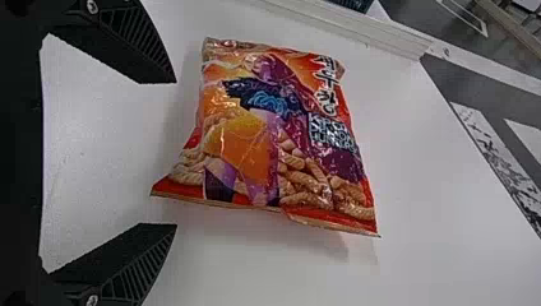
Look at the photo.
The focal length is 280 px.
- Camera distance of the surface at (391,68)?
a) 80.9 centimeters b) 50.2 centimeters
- b
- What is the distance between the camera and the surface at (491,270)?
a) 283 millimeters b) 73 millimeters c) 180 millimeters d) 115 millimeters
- a
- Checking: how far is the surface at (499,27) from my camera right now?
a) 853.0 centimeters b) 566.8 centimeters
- b
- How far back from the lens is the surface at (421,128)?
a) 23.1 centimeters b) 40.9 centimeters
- b
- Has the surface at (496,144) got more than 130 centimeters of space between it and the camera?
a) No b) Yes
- b
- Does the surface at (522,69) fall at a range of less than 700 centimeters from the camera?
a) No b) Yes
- b
